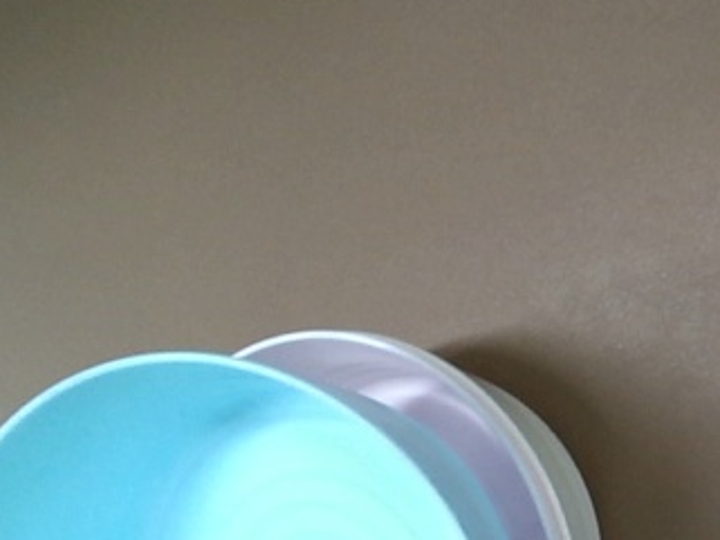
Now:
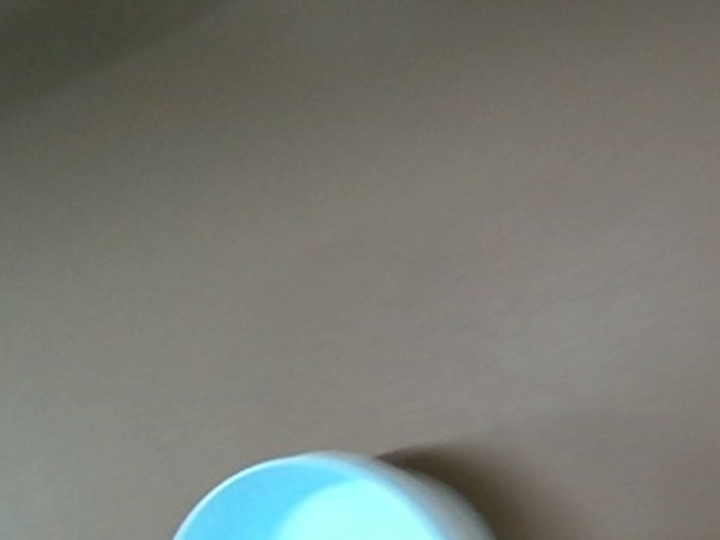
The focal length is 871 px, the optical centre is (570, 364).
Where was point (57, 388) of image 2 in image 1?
[17, 305]
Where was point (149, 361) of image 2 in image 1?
[120, 257]
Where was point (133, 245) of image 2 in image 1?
[96, 109]
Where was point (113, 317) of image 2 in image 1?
[76, 205]
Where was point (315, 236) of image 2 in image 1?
[316, 61]
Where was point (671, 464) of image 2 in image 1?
out of view
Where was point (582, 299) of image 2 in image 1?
[690, 93]
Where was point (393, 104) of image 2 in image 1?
out of view
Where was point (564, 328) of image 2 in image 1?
[666, 140]
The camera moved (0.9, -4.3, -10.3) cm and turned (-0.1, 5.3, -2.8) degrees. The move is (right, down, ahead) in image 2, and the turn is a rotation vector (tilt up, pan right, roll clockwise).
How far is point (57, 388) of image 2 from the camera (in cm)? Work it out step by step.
In image 1: (17, 305)
Lens distortion: too large to triangulate
Estimated depth ≈ 39.2 cm
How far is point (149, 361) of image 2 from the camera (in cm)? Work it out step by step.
In image 1: (120, 257)
Lens distortion: small
Corrected for the turn = (120, 257) rotated by (0.1, -5.3, 2.8) degrees = (19, 224)
Disparity in y = 224 - 361 = -137 px
Pixels from centre = 224 - 364 = -140 px
Depth = (focal length * move down - pixels from centre * move ahead) / disparity = (871 * (-4.3) - (-140) * (-10.3)) / (-137) = (-3745.3 - 1442) / (-137) = -5187.3 / (-137) = 37.9 cm
